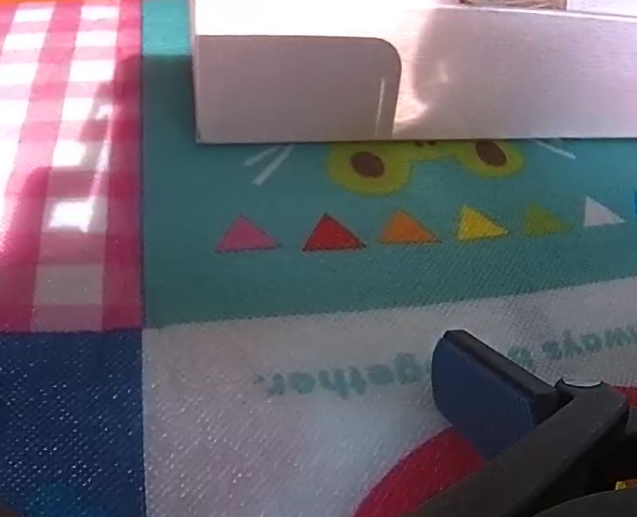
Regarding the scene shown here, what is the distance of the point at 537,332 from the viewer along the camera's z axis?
0.573ft

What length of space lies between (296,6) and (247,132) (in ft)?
0.15

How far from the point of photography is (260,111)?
210 mm

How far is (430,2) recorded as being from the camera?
194 mm

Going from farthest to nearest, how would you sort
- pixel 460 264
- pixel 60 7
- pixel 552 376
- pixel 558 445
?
pixel 60 7 > pixel 460 264 > pixel 552 376 > pixel 558 445

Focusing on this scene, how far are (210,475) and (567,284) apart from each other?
11.1 centimetres

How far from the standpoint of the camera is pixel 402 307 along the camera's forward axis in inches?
6.97

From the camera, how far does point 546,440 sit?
0.281 ft

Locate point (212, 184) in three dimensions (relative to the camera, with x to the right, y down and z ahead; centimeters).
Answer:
(-3.1, -2.2, 20.4)

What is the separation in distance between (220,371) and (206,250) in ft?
0.13

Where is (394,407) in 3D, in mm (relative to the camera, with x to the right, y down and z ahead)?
(18, 34, 155)

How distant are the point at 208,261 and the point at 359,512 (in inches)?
3.10

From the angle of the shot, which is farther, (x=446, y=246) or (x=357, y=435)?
(x=446, y=246)

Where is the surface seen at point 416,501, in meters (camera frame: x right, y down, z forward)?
(0.021, 0.050, 0.138)

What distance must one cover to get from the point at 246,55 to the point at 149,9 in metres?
0.12

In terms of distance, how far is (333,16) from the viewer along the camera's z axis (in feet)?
0.63

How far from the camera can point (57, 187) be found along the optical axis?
0.20 m

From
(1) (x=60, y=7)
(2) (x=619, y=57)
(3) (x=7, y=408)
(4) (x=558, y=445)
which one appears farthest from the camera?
(1) (x=60, y=7)

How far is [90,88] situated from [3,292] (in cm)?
10.2

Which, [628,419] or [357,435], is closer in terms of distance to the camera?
[628,419]

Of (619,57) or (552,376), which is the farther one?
(619,57)

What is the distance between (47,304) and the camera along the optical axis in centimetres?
16.3

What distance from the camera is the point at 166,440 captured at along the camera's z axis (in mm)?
142
